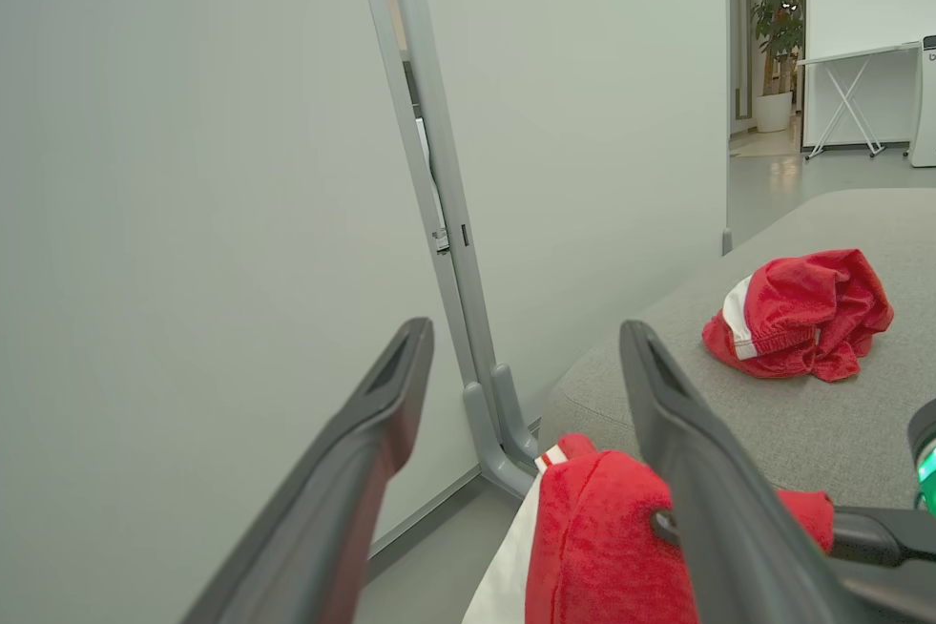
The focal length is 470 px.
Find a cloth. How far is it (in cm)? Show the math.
Position in the image: (802, 315)
Endpoints: (787, 258), (805, 373)
Size in pixels = sqrt((805 - 787)^2 + (373 - 258)^2) = 116 px
True size ≈ 11.2 cm
Depth = focal length * true size / size in pixels = 470 * 11.2 / 116 = 45.4 cm
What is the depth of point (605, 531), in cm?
16.3
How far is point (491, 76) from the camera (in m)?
0.719
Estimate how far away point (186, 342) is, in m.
0.501
